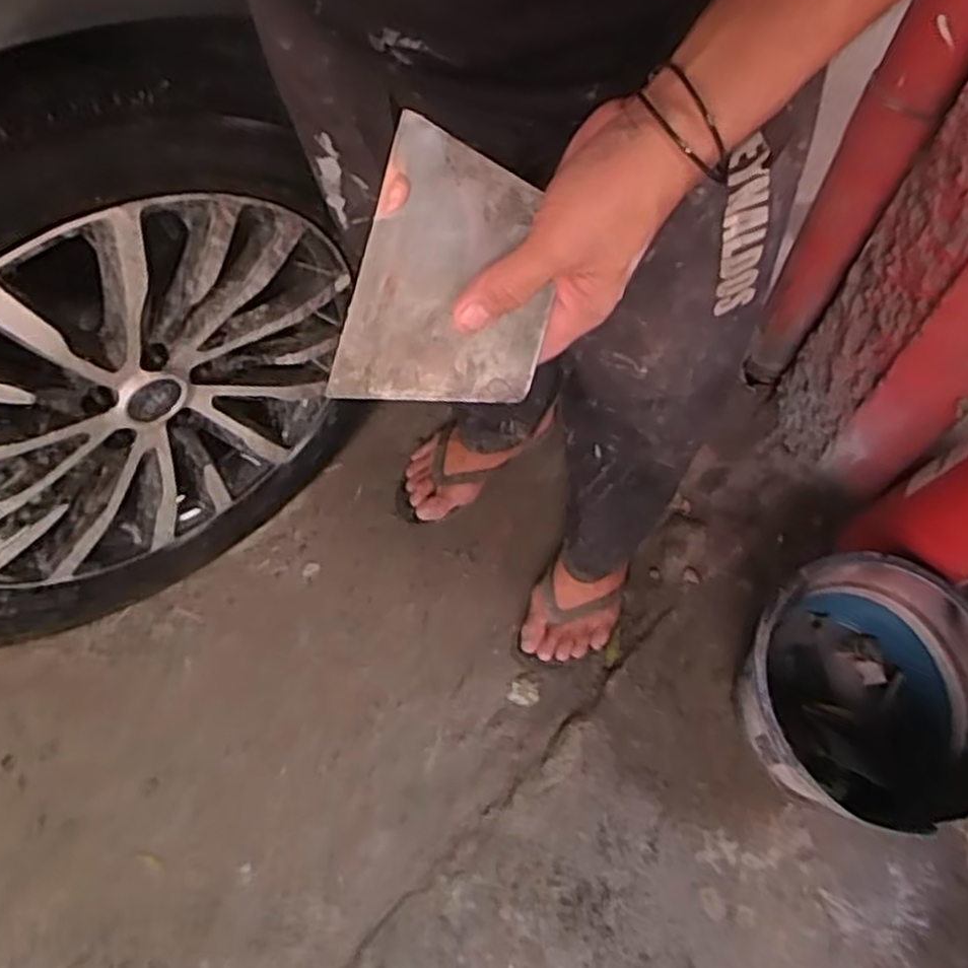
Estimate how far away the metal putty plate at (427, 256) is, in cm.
38.5
